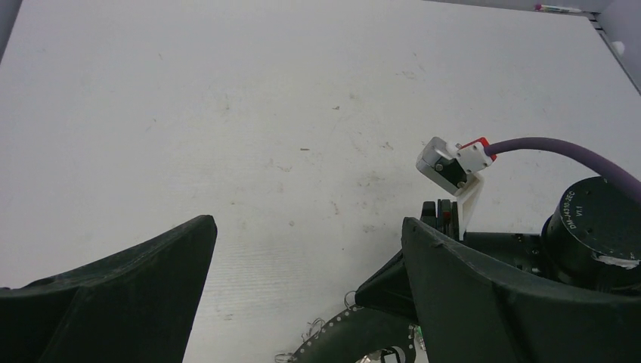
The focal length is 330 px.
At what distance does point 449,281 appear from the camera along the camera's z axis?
0.312 ft

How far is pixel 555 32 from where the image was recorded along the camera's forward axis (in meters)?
0.71

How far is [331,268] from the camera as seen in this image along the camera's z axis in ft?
1.28

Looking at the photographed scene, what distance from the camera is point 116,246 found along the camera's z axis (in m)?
0.36

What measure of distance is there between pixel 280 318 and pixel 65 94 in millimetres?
399

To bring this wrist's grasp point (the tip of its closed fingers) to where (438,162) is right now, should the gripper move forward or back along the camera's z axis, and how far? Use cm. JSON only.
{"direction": "forward", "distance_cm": 9.3}

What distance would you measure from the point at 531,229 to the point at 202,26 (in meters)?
0.59

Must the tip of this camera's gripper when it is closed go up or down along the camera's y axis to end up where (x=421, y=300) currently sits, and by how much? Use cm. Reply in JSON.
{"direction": "down", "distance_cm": 2.6}

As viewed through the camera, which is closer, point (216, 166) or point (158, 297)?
point (158, 297)

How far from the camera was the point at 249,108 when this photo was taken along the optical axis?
470 mm

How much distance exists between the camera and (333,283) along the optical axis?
0.39 meters

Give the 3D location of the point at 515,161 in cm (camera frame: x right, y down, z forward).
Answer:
(31.5, -3.9, 52.0)

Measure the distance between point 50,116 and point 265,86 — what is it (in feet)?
0.92

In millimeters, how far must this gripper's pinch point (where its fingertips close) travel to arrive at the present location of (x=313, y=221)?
265

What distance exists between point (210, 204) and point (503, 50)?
2.056ft

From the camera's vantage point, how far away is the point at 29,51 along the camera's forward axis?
442 millimetres

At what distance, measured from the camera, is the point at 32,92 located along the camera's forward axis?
0.42 meters

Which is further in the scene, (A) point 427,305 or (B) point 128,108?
(B) point 128,108

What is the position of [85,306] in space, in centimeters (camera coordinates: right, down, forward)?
(-4.9, 2.5, 6.8)

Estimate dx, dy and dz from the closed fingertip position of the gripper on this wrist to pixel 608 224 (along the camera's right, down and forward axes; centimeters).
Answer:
(18.0, 0.6, 4.5)

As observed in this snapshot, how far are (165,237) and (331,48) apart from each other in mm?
514

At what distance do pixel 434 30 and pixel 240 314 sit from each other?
60.4 centimetres

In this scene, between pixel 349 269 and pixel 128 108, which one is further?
pixel 128 108

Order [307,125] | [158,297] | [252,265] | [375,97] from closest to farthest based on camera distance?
[158,297], [252,265], [307,125], [375,97]

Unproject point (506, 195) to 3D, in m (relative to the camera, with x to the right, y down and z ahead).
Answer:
(0.282, 0.015, 0.487)

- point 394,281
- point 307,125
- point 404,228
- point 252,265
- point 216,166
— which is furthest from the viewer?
point 307,125

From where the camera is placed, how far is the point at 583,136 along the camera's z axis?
1.892 ft
